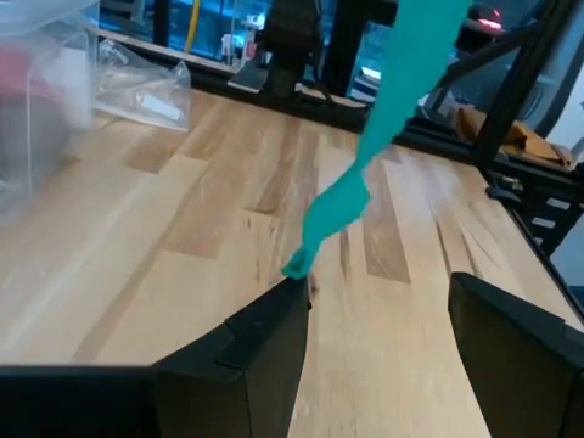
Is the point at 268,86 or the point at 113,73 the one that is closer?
the point at 113,73

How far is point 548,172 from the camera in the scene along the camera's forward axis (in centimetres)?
75.6

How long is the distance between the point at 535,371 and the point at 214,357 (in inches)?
2.08

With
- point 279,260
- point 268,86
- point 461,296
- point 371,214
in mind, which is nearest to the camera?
point 461,296

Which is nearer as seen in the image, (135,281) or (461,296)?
(461,296)

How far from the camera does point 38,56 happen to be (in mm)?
342

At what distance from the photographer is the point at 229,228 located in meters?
0.396

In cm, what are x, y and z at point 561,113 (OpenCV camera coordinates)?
(122.2, -48.0, 166.1)

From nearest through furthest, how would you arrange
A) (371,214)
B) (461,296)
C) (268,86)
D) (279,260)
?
(461,296) < (279,260) < (371,214) < (268,86)

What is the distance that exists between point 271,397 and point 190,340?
224mm

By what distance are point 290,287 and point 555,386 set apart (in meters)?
0.057

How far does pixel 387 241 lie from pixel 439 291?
84mm

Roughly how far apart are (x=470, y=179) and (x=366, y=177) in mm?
230

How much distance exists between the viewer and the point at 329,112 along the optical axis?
28.11 inches

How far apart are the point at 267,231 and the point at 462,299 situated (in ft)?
1.053

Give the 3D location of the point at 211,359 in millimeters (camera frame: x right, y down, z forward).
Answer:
(-13, 22, 63)

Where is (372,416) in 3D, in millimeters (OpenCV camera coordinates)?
(54, 133, 257)

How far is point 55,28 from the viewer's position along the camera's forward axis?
1.182ft

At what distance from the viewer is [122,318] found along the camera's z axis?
11.17 inches

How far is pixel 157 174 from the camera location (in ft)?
1.471

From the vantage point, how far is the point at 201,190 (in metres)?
0.442

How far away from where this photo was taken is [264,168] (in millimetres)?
519
